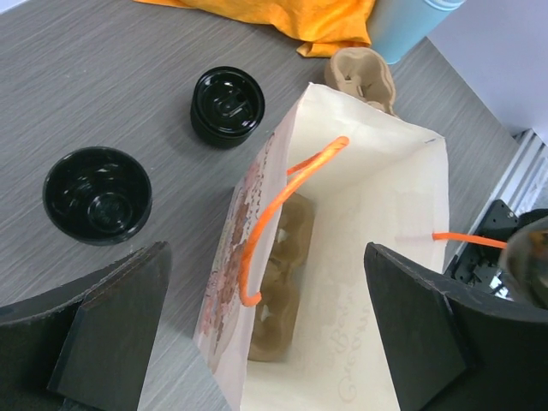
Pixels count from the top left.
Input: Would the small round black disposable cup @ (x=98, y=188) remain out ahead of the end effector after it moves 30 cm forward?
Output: No.
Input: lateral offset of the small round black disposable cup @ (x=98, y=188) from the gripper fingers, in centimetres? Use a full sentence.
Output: Laterally, the small round black disposable cup @ (x=98, y=188) lies away from the gripper tips by 19.0 cm left.
